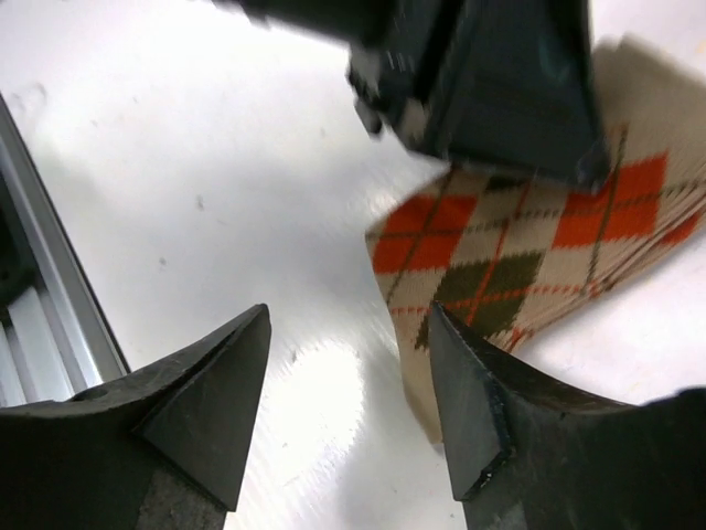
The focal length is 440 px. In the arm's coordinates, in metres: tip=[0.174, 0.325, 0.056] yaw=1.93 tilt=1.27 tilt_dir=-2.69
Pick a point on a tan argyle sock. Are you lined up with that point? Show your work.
Tan argyle sock: pixel (511, 253)
Where the gripper would land if lowered vertically: (385, 343)
Error right in the image ~ 0.057 m
Error up in the image ~ 0.031 m
Image right, in the arm's axes = (cos(yaw), sin(yaw)) = (cos(1.93), sin(1.93)) = (-0.352, 0.936)
Image up, in the arm's axes = (-sin(yaw), cos(yaw)) = (-0.936, -0.352)
Move = error right * image right + error up * image up = 0.057 * (-0.352, 0.936) + 0.031 * (-0.936, -0.352) = (-0.049, 0.042) m
New position = tip + move = (0.174, 0.325) + (-0.049, 0.042) = (0.125, 0.367) m
Distance to move = sqrt((-0.049)**2 + 0.042**2) = 0.065 m
Lined up (within 0.02 m)? 0.065 >= 0.02, so no
